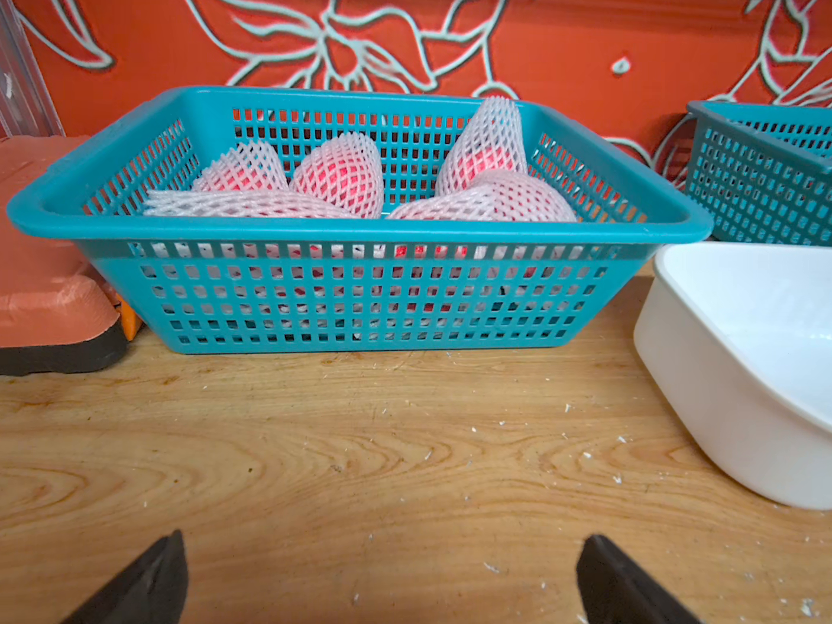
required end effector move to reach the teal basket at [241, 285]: Left: 0.076 meters; up: 0.012 meters; forward: 0.136 meters.
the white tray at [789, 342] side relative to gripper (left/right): Right.
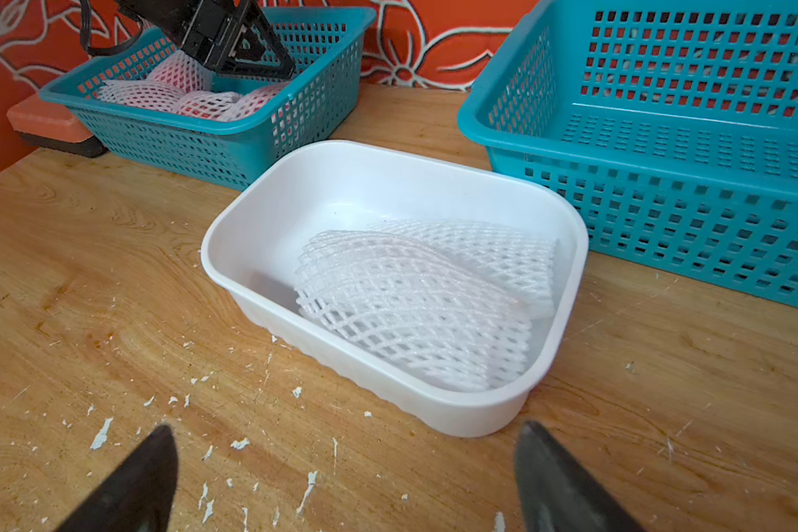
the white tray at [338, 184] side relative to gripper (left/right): Left.
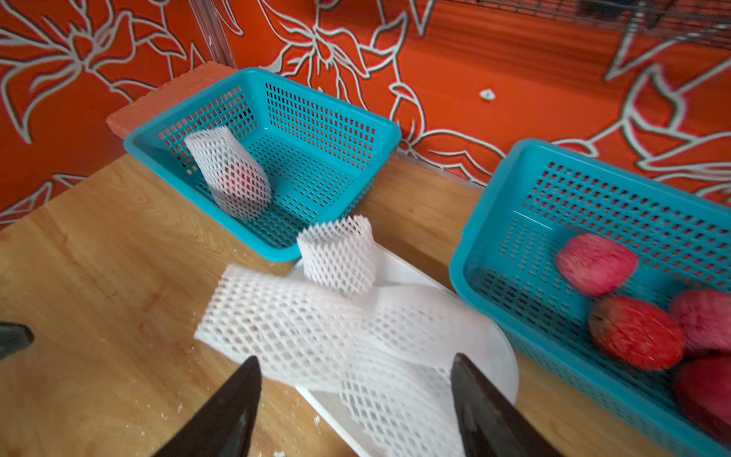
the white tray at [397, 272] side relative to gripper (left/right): Right.
